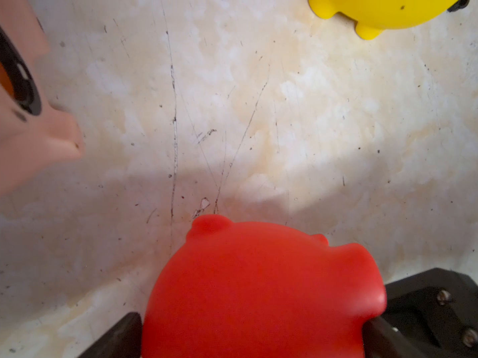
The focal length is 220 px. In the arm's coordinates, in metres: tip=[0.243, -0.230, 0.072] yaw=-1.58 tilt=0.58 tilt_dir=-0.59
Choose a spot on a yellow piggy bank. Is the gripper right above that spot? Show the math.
Yellow piggy bank: pixel (378, 15)
Where the gripper would land: (249, 324)
Gap right in the picture ≈ 0.111 m
Gap up in the picture ≈ 0.175 m
Picture right, in the arm's axes = (cos(yaw), sin(yaw)) = (cos(-1.58), sin(-1.58)) = (-0.009, -1.000)
Picture up, in the arm's axes = (-sin(yaw), cos(yaw)) = (1.000, -0.009)
Move = gap right × picture right + gap up × picture up = 0.111 × (-0.009, -1.000) + 0.175 × (1.000, -0.009) = (0.174, -0.113) m
Goal = tip + move = (0.243, -0.230) + (0.174, -0.113) = (0.417, -0.343) m
Distance to move = √(0.174² + (-0.113)²) = 0.207 m
Lined up (within 0.02 m)? 0.207 ≥ 0.02, so no
